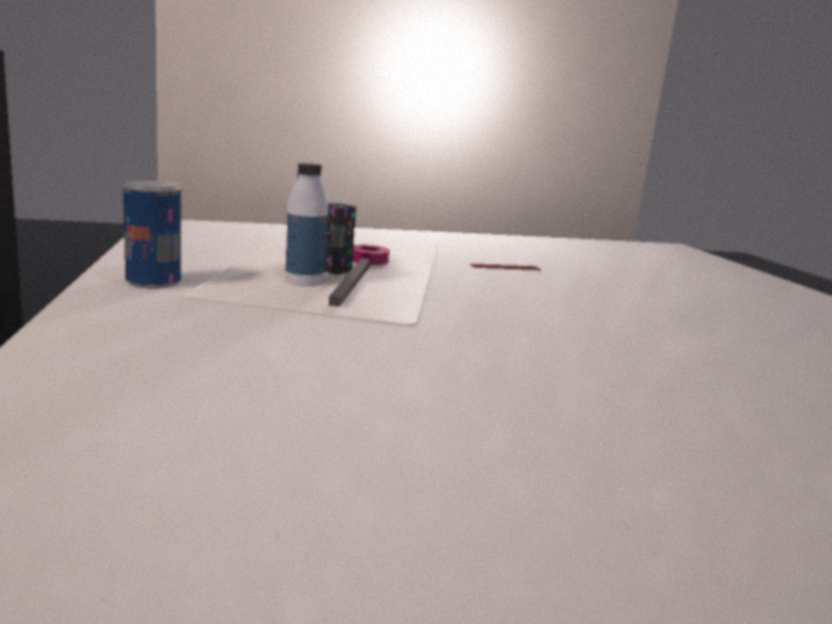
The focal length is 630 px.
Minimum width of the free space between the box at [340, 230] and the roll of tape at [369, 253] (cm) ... 5 centimeters
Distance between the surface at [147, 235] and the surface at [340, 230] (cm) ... 25 centimeters
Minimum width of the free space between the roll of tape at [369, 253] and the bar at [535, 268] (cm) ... 13 centimeters
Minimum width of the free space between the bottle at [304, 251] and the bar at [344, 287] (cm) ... 3 centimeters
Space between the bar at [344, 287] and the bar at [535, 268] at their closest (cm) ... 17 centimeters
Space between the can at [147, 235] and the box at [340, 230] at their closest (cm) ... 19 centimeters
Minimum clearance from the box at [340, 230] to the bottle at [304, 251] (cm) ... 3 centimeters
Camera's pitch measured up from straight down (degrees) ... 73 deg
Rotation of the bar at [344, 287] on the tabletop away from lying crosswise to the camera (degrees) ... 84 deg
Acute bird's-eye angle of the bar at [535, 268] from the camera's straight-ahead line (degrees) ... 77 deg
